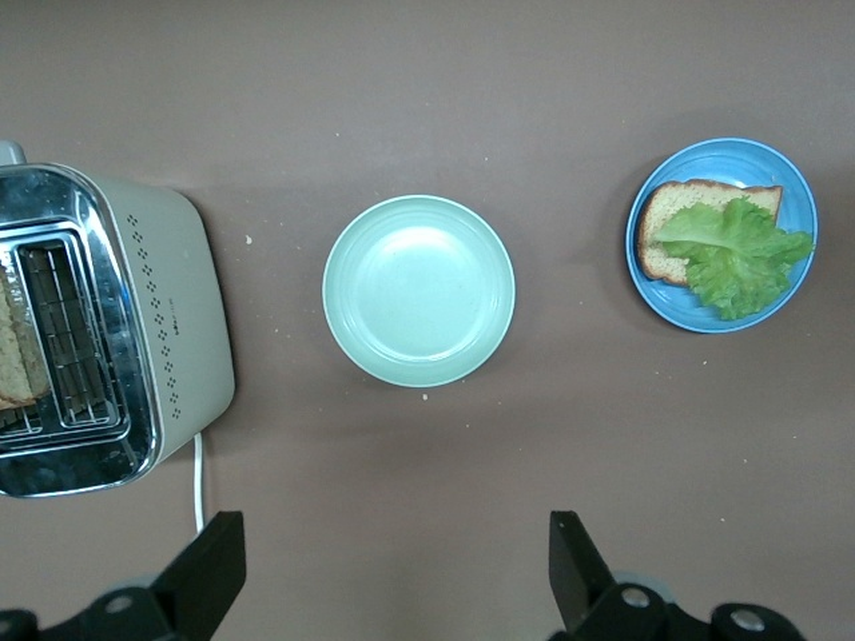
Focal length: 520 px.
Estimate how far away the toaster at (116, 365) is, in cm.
40.6
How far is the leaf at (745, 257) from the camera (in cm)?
53.3
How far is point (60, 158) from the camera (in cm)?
53.3
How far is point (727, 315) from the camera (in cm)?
53.0
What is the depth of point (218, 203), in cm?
54.1
